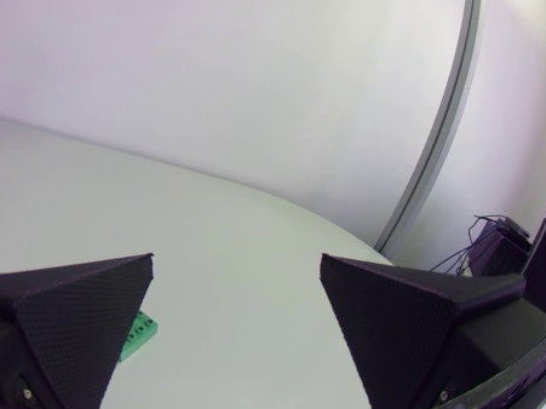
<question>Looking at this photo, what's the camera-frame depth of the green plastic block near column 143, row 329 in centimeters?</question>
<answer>roughly 25.8 cm</answer>
